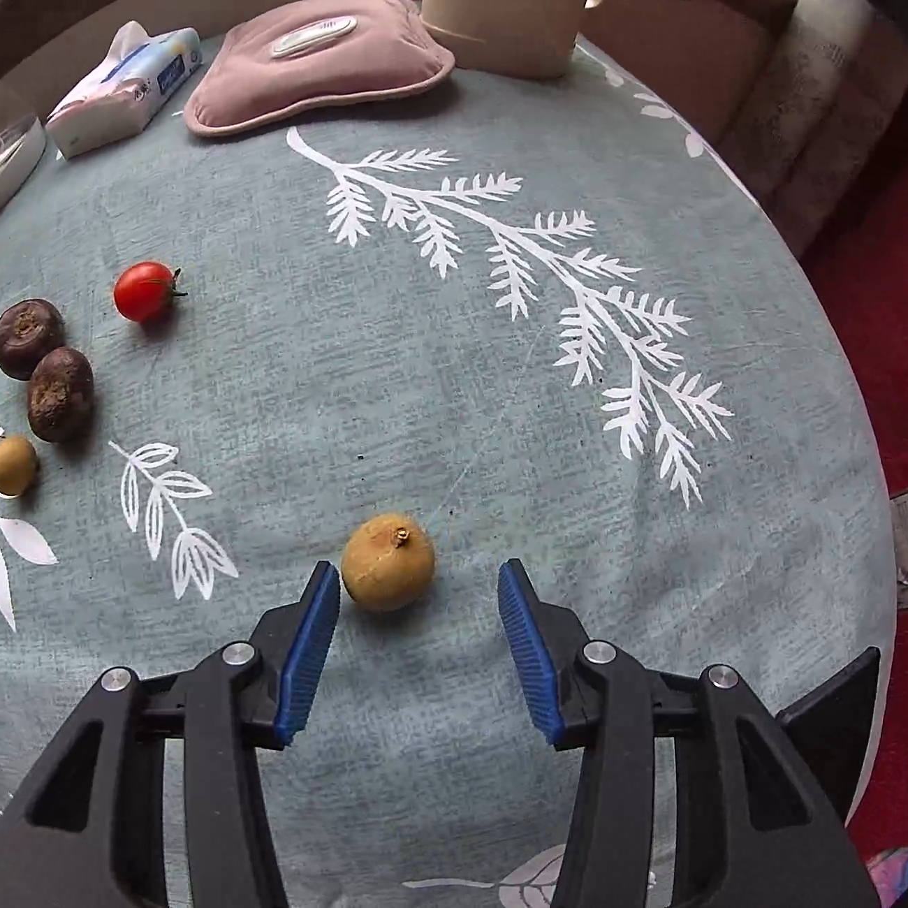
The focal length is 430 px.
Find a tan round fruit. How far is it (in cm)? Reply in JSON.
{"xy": [389, 553], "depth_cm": 11.6}
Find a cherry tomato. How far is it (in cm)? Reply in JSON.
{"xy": [144, 288], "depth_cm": 13.9}
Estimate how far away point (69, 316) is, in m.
0.16
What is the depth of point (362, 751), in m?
0.12
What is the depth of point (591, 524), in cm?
13.9
